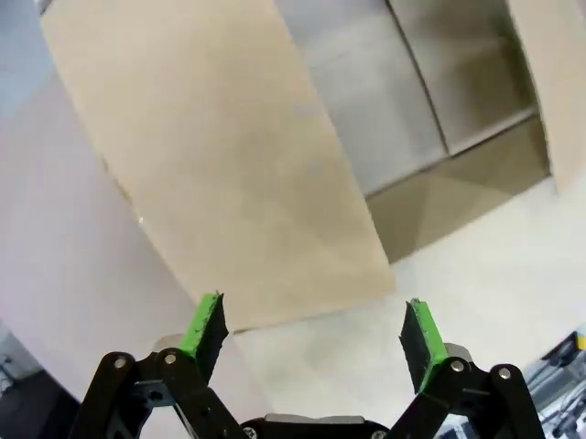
Depth to the box at [431, 101], please. Answer in inches. Reply in plain English.
Maybe 10.4 inches.
Which one is more in the foreground, the point at [215, 332] or the point at [450, 326]? Reply in plain English.
Closer: the point at [215, 332]
How much distance separates the camera from the point at [381, 319] (inches)? Reply in plain English.
The camera is 8.2 inches from the point at [381, 319].
